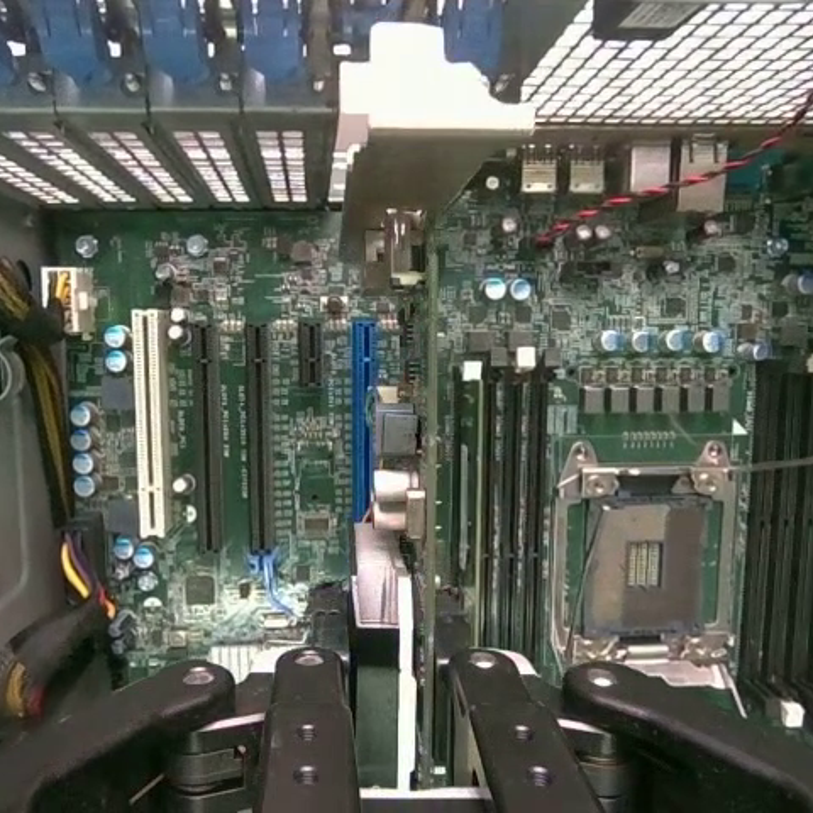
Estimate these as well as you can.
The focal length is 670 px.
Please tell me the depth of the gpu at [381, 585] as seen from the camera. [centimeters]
That's 13.4 cm.

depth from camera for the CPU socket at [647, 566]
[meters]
0.273 m.

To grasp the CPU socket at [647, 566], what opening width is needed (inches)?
Looks like 3.0 in.

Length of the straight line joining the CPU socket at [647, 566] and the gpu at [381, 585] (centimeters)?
My estimate is 18.4 cm.

